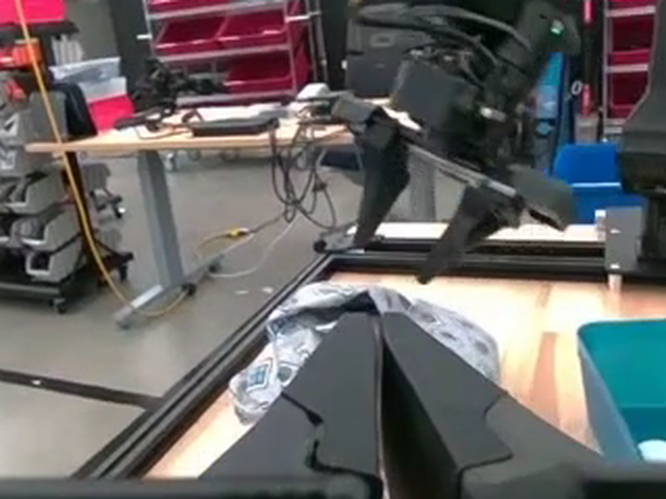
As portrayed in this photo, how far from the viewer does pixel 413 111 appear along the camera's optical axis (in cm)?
42.7

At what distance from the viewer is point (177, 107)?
2.889m

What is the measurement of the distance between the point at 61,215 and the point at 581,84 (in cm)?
288.9

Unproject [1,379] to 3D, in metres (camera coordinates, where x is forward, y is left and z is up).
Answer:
(2.387, 1.202, -0.471)

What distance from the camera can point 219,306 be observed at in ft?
9.253

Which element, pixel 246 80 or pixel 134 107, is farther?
pixel 246 80

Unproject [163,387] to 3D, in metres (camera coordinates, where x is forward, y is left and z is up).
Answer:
(2.233, 0.567, -0.461)

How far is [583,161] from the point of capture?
2.160 meters

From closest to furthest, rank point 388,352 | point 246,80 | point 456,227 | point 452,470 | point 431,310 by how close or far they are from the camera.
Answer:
point 452,470
point 388,352
point 456,227
point 431,310
point 246,80

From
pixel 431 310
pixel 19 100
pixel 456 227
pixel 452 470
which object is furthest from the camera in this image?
pixel 19 100

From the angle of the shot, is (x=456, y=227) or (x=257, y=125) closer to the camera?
(x=456, y=227)

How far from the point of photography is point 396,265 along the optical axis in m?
0.789

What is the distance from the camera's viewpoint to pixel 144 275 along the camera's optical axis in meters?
3.206

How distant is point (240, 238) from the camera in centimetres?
357.5

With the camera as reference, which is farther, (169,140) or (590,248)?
(169,140)

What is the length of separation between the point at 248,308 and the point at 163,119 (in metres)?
0.836

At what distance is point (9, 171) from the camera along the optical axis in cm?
271.5

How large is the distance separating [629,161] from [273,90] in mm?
4266

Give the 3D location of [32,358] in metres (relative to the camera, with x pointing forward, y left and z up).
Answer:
(2.530, 1.151, -0.418)

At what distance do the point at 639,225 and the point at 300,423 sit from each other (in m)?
0.795

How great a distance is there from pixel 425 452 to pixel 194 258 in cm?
333.4

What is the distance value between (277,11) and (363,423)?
492.3 centimetres

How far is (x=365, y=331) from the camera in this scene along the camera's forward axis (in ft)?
0.319
